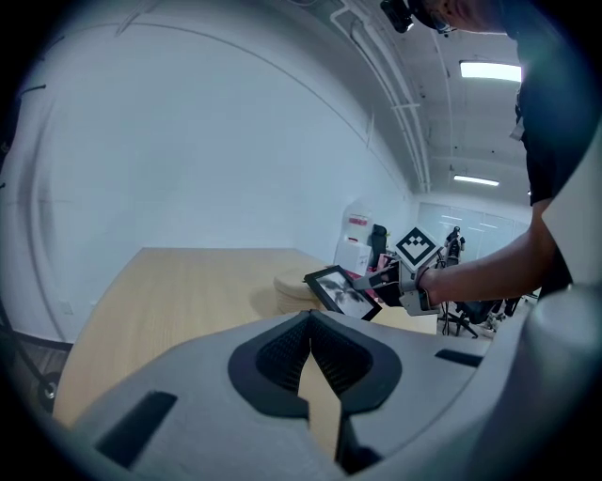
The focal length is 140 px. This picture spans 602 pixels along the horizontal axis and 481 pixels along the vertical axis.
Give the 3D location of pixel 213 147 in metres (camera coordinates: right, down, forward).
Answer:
(-0.508, -0.520, 0.627)

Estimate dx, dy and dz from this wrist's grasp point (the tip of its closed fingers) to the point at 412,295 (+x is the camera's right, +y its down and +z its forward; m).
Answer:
(0.188, 0.046, 0.105)

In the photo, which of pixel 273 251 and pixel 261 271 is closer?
pixel 261 271

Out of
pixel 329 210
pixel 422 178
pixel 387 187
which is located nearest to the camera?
pixel 329 210

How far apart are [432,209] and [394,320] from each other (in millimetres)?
5243

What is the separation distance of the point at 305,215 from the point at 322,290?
3.146 feet

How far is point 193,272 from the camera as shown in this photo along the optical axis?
17.15 inches

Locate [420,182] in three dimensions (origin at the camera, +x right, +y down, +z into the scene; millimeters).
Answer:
(3348, -1698, 3282)

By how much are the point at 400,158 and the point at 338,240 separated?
9.368 ft

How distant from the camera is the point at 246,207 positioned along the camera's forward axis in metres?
0.848

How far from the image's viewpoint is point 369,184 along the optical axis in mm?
1830

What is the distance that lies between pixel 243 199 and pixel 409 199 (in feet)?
15.790

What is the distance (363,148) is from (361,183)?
1.549 ft

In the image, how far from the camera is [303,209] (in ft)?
3.791

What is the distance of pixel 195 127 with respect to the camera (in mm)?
522

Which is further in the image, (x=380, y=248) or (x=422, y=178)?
(x=422, y=178)

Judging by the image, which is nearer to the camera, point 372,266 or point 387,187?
point 372,266

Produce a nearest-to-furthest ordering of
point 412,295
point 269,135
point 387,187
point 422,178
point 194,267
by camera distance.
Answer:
point 412,295 < point 194,267 < point 269,135 < point 387,187 < point 422,178

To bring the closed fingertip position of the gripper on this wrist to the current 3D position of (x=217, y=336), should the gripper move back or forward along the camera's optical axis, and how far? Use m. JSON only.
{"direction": "back", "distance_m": 0.046}

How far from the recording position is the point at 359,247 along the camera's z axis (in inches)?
55.16

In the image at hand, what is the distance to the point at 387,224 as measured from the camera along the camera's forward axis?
2.634 meters

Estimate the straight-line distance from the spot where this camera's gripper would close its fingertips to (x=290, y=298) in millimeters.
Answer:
235

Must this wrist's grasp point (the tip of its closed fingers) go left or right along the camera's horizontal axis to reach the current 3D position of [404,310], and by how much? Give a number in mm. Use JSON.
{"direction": "right", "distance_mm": 362}

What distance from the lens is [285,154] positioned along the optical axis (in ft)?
3.048

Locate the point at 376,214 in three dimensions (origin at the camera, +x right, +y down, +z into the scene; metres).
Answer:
(1.172, -0.435, 2.174)

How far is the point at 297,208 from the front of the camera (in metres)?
1.118

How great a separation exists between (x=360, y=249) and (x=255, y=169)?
1.189m
